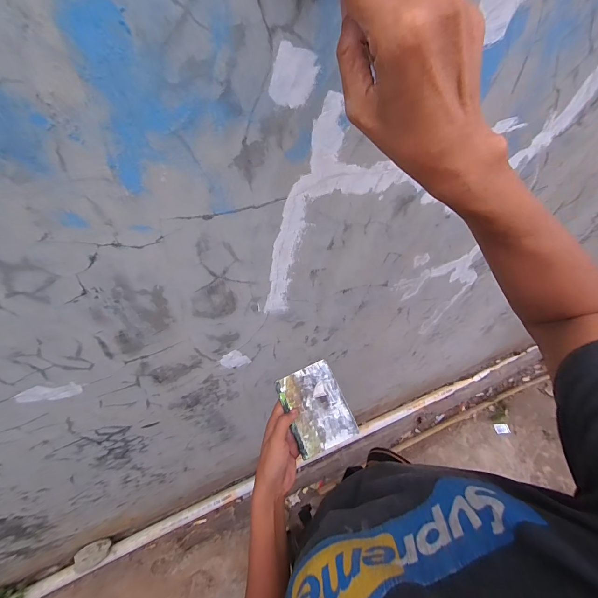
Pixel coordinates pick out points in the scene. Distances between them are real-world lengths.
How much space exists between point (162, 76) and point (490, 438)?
174.2 centimetres

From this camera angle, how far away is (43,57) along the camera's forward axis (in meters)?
0.178

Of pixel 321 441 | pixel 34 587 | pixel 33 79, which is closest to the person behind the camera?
pixel 33 79

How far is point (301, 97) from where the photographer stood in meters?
0.252

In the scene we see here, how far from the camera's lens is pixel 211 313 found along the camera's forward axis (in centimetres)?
40.9

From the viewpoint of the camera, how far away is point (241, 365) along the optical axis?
552mm

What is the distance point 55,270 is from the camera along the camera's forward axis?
10.86 inches

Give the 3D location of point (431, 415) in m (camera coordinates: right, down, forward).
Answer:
(0.623, 0.548, 1.480)

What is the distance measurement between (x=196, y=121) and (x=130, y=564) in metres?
1.500

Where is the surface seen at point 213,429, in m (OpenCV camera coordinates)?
(-0.198, 0.303, 0.730)

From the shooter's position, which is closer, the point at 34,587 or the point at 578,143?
the point at 578,143

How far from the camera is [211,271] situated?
13.86 inches

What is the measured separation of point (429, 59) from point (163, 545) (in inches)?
61.37

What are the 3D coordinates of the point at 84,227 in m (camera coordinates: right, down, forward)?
(-0.178, -0.059, 0.260)

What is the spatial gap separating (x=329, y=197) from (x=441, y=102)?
7.04 inches

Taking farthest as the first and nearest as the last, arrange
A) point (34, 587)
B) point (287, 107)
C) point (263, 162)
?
point (34, 587) > point (263, 162) > point (287, 107)

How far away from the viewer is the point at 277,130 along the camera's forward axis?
0.865 feet

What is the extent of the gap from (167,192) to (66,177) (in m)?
0.069

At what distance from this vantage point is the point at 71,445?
1.708 ft

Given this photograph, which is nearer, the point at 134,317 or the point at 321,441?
the point at 134,317

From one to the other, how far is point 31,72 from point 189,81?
0.088 m

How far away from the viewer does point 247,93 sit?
23.4cm

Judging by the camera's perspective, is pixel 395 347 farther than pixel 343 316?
Yes
